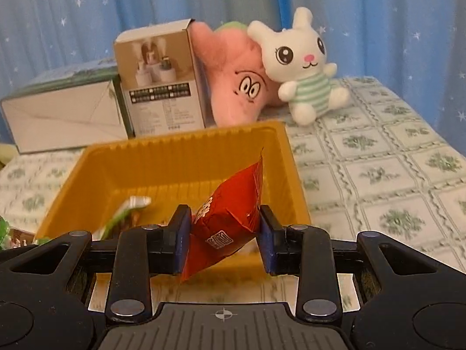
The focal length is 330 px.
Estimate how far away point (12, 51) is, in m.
1.037
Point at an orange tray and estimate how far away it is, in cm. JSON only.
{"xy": [179, 168], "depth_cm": 43.3}
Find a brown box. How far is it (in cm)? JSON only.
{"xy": [159, 69], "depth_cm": 54.5}
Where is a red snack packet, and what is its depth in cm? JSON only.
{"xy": [225, 224], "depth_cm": 12.6}
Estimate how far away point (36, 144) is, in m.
0.594
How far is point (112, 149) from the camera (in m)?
0.431
